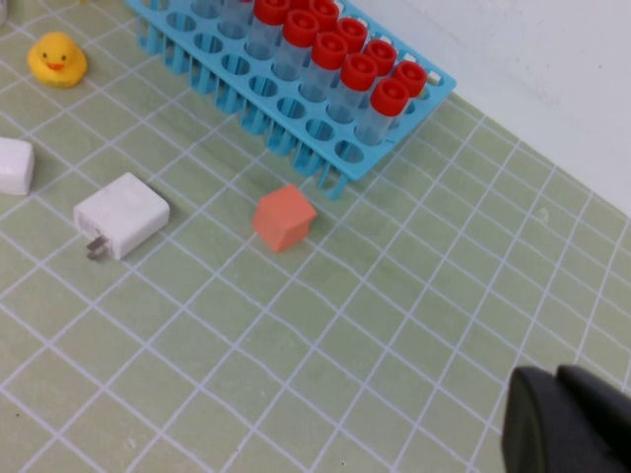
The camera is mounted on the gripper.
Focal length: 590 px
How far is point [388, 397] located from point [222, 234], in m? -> About 0.179 m
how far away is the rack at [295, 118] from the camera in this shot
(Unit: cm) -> About 48.9 cm
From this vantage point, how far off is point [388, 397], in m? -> About 0.443 m
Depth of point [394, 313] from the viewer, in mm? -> About 483 mm
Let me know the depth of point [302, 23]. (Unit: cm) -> About 49.0 cm
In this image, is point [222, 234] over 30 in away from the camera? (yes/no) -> No
